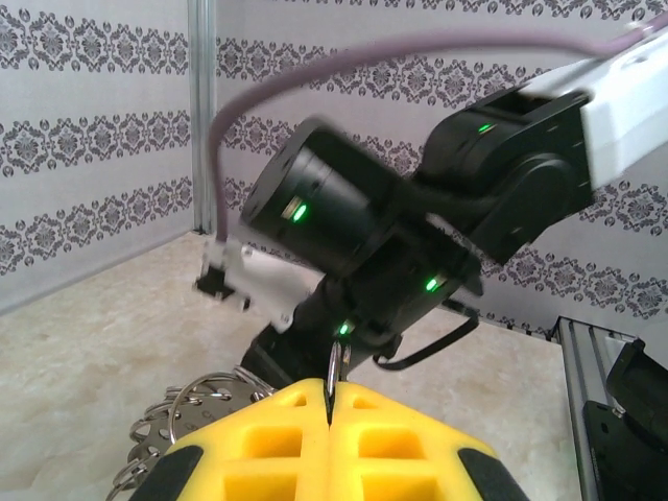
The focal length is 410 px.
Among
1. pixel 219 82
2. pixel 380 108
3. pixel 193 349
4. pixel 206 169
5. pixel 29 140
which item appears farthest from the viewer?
pixel 206 169

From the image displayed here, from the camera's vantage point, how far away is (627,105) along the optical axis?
19.6 cm

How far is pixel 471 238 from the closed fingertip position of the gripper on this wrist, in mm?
128

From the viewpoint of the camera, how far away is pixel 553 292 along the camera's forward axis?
2.217 feet

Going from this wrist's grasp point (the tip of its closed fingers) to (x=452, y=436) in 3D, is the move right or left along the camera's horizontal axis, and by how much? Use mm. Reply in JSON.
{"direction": "right", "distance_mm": 20}

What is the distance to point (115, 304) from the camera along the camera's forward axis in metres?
0.59

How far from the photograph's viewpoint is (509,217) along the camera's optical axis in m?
0.19

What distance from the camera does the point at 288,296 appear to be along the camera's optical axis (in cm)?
27.6

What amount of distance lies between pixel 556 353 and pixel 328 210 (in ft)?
1.78

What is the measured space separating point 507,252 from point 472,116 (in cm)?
7.8

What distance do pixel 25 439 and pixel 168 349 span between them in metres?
0.17

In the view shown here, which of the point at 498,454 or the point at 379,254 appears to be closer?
the point at 379,254

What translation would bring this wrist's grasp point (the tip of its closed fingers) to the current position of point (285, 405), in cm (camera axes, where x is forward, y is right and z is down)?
(-1.4, -0.9, -0.5)

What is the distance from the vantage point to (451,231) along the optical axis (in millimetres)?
209

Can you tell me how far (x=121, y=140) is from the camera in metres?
0.69

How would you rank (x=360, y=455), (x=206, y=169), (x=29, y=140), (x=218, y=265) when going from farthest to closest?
(x=206, y=169)
(x=29, y=140)
(x=218, y=265)
(x=360, y=455)

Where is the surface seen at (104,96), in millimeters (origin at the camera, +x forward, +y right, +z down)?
(641, -350, -248)

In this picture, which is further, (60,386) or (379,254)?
(60,386)

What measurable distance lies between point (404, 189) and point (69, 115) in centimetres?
60.2

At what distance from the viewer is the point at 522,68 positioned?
0.59 metres

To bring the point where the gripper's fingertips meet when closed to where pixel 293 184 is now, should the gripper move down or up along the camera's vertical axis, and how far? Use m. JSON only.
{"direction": "up", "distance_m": 0.066}

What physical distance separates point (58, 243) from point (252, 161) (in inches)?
14.78

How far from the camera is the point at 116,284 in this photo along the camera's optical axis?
2.108 ft

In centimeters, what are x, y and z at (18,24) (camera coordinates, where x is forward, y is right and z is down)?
(51.1, -38.8, -28.8)

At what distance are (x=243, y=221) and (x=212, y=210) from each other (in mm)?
736

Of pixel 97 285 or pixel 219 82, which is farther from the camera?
pixel 219 82

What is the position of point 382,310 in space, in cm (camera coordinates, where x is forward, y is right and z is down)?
(22.8, 3.1, 3.1)
